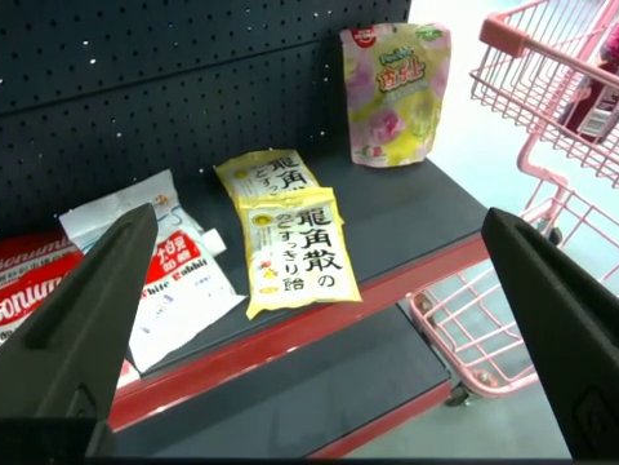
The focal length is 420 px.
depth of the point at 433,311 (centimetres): 98
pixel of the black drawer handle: black drawer handle not found
